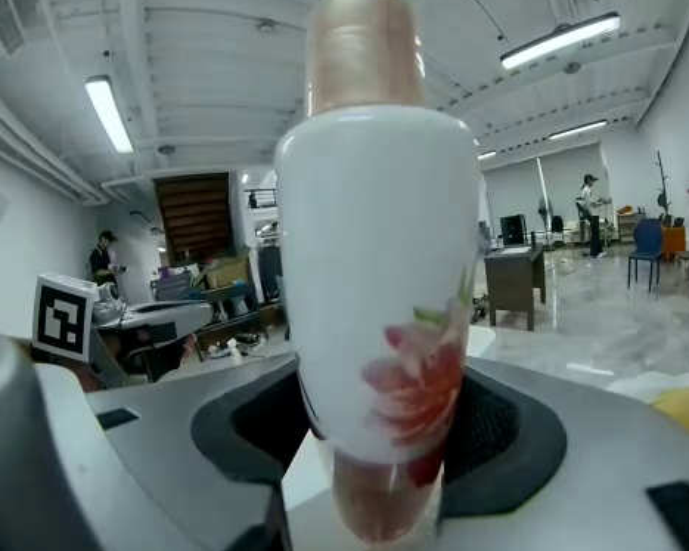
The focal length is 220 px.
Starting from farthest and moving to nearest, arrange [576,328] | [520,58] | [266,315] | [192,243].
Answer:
[192,243] → [266,315] → [576,328] → [520,58]

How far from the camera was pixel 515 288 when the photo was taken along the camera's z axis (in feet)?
5.77

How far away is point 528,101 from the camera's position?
2076mm

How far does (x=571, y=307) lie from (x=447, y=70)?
3.00m

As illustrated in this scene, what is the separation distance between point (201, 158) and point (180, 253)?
2345mm

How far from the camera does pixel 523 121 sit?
2764 millimetres

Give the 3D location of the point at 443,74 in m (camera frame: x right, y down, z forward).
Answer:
(1.045, -2.231, 1.738)

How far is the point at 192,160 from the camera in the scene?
2737mm

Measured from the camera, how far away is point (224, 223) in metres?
4.31

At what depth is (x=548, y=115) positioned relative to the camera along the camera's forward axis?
2394mm

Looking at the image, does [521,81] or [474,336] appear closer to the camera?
[474,336]

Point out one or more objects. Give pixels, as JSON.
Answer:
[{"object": "bottle", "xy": [379, 259]}]

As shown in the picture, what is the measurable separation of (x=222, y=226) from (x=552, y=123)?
22.130 ft

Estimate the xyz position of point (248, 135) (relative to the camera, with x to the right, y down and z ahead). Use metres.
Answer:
(-1.307, -1.775, 2.506)

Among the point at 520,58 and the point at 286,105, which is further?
the point at 286,105

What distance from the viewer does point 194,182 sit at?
3.41 meters

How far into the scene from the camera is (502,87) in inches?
68.58

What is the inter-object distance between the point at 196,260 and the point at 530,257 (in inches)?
190.93
